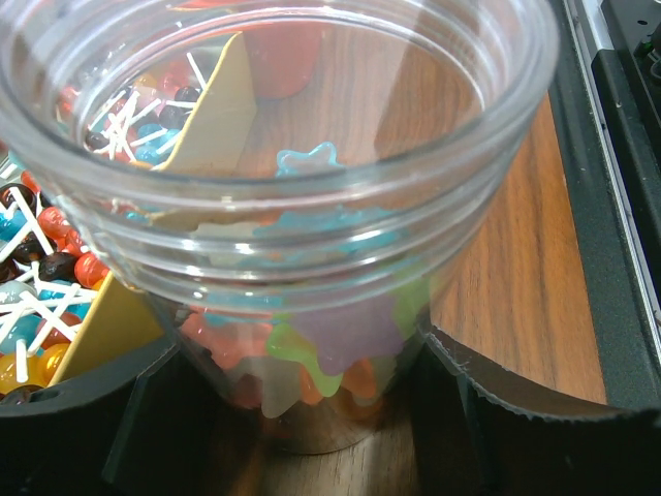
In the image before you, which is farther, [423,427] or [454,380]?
[423,427]

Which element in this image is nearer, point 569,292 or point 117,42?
point 117,42

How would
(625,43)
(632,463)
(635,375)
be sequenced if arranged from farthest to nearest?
(625,43) > (635,375) > (632,463)

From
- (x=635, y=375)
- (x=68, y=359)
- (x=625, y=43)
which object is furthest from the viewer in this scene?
(x=625, y=43)

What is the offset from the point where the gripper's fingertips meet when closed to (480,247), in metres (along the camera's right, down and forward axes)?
(0.071, -0.026, 0.028)

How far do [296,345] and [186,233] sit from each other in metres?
0.020

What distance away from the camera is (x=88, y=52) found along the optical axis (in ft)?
0.260

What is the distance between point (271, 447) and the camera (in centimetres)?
13.0

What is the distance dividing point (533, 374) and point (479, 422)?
8.6cm

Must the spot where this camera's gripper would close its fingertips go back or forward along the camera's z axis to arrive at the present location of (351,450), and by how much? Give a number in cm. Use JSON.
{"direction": "back", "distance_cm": 2.0}

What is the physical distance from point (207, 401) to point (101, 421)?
5.8 centimetres

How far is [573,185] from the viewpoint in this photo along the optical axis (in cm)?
22.3

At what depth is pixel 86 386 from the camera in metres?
0.077

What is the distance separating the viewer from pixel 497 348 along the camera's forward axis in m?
0.149

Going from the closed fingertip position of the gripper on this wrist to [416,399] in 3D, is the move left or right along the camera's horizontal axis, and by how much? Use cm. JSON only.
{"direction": "right", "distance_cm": 3.2}

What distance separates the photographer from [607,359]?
0.164m

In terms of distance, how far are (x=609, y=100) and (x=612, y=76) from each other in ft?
0.063

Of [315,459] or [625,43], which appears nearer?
[315,459]

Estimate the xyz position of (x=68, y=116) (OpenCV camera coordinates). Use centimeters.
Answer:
(-5.1, -2.5, 7.5)

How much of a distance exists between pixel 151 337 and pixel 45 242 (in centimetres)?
6.6

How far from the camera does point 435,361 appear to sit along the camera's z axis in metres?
0.100

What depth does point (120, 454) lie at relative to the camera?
0.071 m

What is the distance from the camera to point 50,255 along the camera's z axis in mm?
154

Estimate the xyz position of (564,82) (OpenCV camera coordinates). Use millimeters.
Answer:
(160, -119, 281)

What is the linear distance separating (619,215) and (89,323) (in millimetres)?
236

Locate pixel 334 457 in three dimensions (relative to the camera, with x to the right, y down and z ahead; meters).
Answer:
(-0.001, 0.066, 0.128)

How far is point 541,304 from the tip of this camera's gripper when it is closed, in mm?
91
